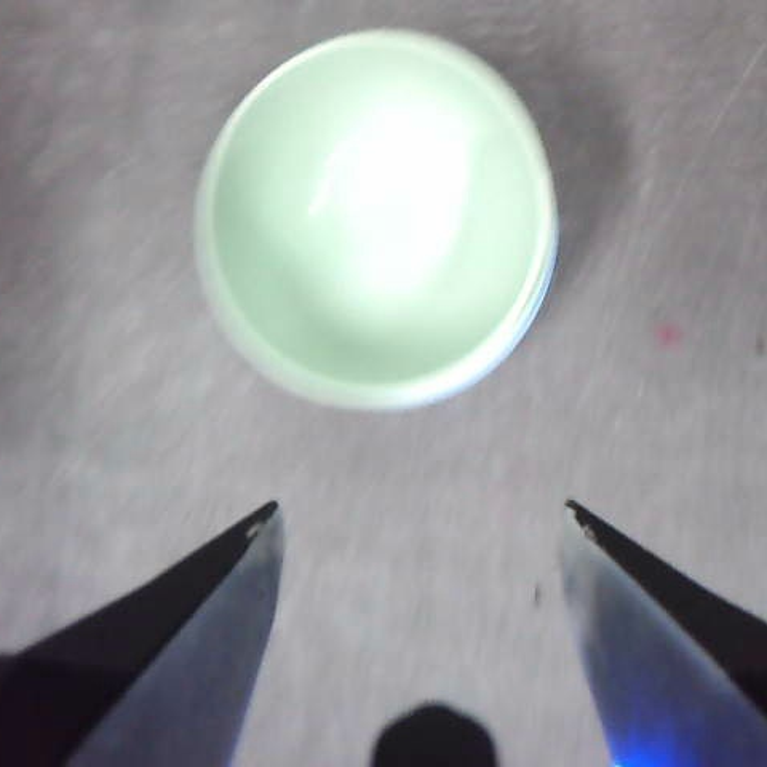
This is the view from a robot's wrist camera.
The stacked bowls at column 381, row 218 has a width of 14.1 cm.
